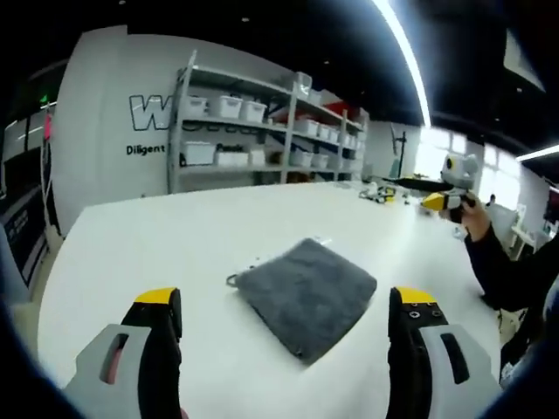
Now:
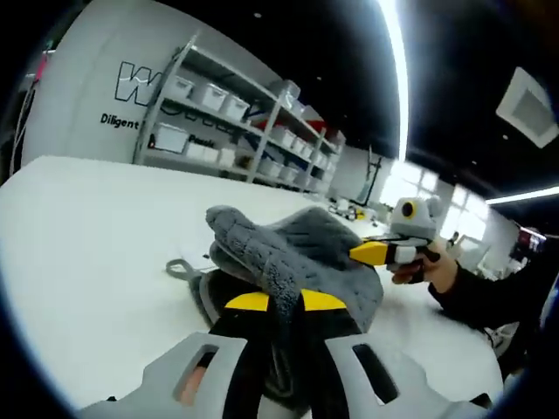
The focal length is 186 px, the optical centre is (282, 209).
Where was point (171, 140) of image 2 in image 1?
[200, 154]
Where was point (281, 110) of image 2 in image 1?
[298, 102]
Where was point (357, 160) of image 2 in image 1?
[384, 133]
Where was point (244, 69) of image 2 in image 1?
[251, 71]
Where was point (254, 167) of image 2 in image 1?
[286, 161]
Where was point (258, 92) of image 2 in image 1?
[271, 90]
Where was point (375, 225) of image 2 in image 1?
[407, 203]
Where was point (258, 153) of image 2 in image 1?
[287, 147]
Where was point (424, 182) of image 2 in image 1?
[454, 146]
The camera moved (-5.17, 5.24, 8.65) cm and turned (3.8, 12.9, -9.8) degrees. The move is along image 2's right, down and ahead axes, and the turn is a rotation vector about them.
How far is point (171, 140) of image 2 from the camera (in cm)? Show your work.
Match in image 1: (200, 154)
Lens distortion: too large to triangulate
Depth by eye ≈ 171.2 cm
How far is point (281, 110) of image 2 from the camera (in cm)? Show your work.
Match in image 1: (298, 102)
Lens distortion: too large to triangulate
Depth by eye ≈ 257.3 cm
